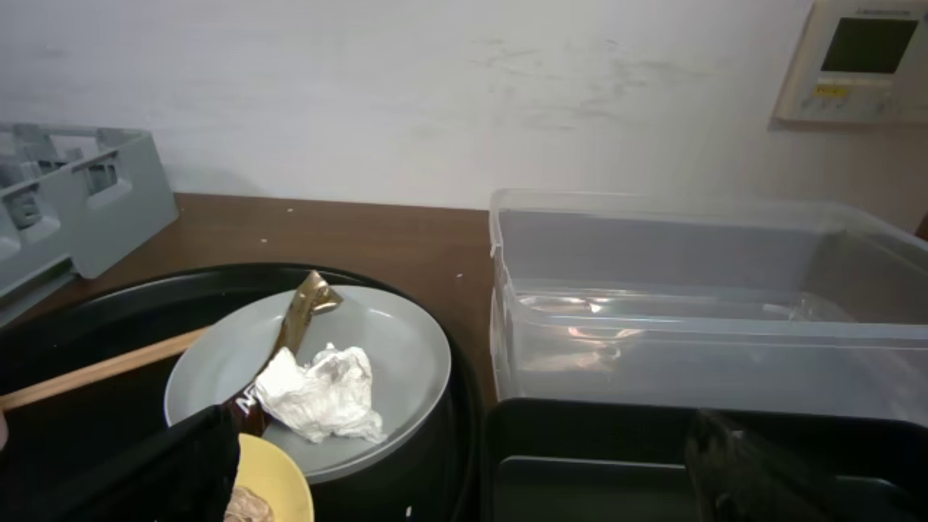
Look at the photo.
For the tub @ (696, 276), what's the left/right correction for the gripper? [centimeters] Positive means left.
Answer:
-22.1
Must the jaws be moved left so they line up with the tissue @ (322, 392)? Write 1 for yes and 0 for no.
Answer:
1
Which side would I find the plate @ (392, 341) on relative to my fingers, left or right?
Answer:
left
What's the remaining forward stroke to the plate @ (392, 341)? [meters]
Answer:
0.239
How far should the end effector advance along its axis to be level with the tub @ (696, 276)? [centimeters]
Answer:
32.5
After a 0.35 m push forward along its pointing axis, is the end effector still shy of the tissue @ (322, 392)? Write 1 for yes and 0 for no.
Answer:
0
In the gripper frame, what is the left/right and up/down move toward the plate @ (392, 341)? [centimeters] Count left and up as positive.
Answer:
5.5, -14.2
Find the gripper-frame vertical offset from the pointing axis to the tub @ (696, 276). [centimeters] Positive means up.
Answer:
-12.7
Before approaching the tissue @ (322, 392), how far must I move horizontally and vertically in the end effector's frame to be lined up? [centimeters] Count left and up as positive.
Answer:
9.0, -13.4
